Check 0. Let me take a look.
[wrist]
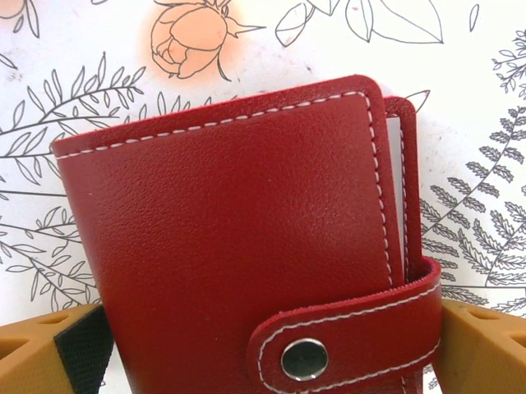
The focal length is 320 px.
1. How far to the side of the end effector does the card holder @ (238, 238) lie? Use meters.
left by 0.006 m
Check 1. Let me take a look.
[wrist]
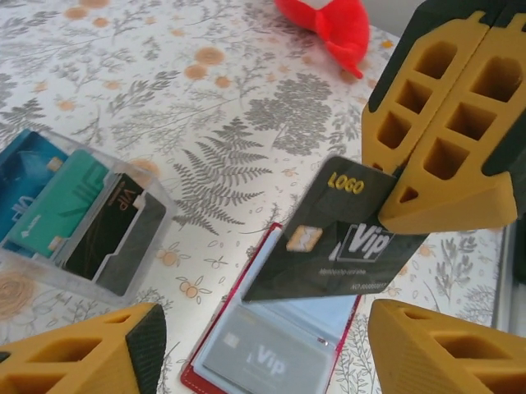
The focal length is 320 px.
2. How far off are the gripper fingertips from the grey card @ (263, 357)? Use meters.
~0.183 m
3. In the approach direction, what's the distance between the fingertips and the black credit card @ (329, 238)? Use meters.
~0.018 m
